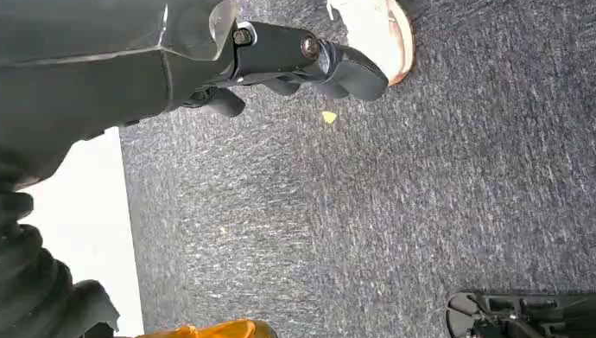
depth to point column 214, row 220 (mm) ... 884
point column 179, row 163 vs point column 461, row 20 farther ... point column 179, row 163
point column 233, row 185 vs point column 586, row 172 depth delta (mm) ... 405
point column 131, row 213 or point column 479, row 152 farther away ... point column 131, row 213
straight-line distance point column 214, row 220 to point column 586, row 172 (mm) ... 712
